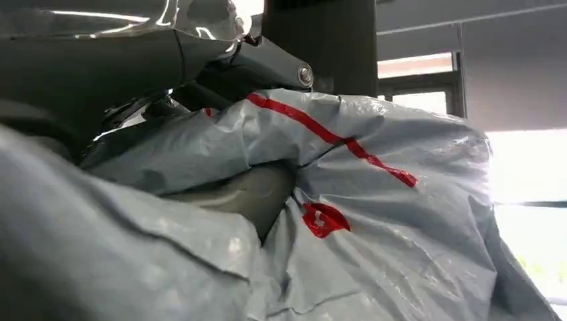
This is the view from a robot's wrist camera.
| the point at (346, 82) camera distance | 0.32 meters |
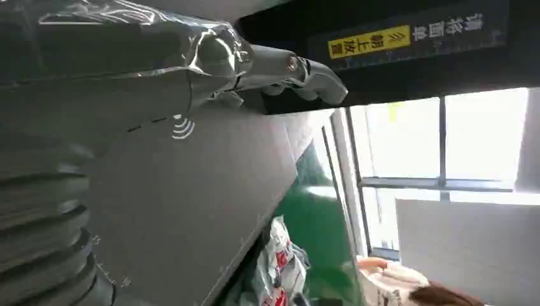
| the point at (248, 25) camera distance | 0.38 meters |
